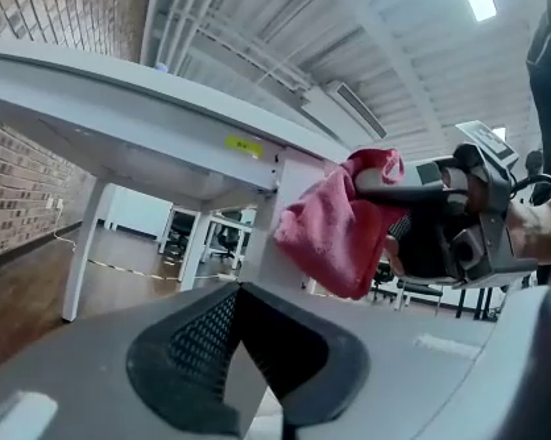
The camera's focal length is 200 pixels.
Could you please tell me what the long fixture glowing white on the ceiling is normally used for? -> It is normally used to light up the room.
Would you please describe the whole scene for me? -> A gripper with dark jaws is in the foreground, and a reddish-pink cloth is held by another device beside a white table. Behind them is an indoor room with a brick wall, a brown floor, some chairs and a pale ceiling with lights.
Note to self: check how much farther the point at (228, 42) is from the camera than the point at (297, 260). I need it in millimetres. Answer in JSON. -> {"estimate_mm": 1782}
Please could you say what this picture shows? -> The picture shows a handheld or robotic device holding a reddish-pink cloth next to a white table in a brick-walled room, with dark gripper jaws in the foreground.
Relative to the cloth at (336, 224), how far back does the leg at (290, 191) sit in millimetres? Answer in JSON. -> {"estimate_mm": 62}
